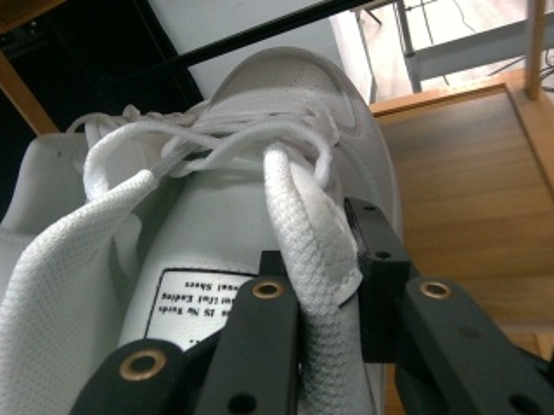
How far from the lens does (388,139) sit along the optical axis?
28.7cm

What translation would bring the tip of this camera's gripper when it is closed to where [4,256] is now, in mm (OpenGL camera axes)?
(-127, -12, -47)

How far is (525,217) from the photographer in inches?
7.12

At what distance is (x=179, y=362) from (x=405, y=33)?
1809mm

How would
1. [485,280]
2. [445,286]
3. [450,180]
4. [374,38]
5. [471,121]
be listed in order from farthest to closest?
1. [374,38]
2. [471,121]
3. [450,180]
4. [485,280]
5. [445,286]

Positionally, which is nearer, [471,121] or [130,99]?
[471,121]

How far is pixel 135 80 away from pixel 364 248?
61.58 inches

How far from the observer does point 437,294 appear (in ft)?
0.230

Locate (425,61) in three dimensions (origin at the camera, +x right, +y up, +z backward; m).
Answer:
(0.668, 0.659, -1.653)

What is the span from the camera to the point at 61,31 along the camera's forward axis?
53.15 inches

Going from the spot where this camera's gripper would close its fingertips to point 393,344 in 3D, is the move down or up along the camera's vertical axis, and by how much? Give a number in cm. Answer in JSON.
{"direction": "down", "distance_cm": 2.1}

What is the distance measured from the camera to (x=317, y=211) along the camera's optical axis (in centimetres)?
8.7

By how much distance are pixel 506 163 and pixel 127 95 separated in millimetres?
1599

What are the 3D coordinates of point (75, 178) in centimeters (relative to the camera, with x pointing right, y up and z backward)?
(-12.8, 1.8, -24.4)

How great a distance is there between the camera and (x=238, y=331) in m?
0.063

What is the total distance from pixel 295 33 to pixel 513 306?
1738 millimetres

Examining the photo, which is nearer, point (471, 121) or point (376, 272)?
point (376, 272)

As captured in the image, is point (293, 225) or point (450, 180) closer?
point (293, 225)

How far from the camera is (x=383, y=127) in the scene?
0.996 feet

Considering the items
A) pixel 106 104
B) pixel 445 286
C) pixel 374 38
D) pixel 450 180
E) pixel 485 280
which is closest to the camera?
pixel 445 286

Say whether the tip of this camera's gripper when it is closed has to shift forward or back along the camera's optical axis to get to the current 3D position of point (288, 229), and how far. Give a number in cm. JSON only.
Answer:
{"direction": "back", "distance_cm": 3.0}

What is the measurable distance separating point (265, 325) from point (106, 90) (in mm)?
1642

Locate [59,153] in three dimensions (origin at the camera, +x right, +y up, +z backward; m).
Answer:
(-0.134, 0.034, -0.238)

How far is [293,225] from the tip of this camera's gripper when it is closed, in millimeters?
33

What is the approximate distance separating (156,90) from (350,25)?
1.090m

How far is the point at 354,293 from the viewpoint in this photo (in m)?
0.079

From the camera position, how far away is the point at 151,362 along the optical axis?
60 mm
